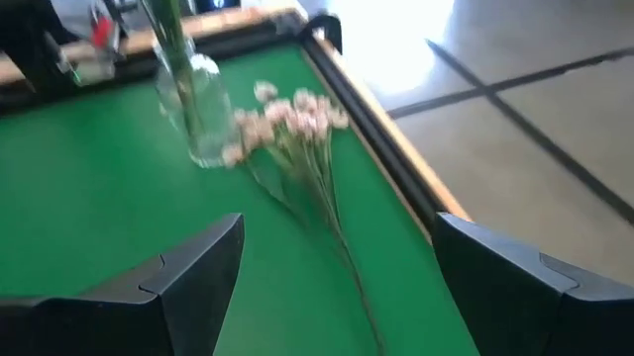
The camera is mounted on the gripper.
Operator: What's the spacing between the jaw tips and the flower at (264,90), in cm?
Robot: 33.2 cm
